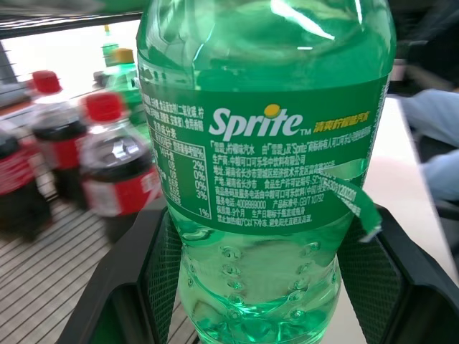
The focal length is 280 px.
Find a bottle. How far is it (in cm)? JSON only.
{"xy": [58, 125], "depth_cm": 28.1}
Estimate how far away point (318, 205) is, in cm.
6.2
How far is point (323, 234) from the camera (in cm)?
6.8
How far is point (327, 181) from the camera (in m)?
0.06
